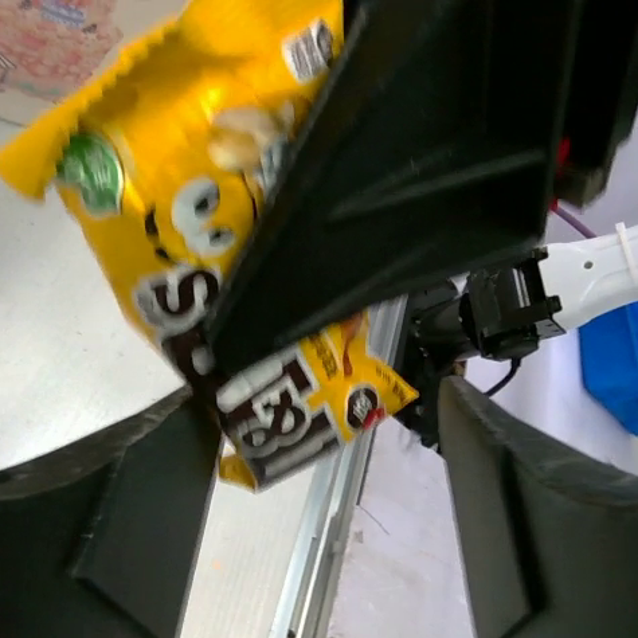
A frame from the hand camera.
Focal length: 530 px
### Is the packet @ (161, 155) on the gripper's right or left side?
Left

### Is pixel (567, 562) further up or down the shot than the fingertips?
Down

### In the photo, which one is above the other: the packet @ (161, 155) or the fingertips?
The packet @ (161, 155)

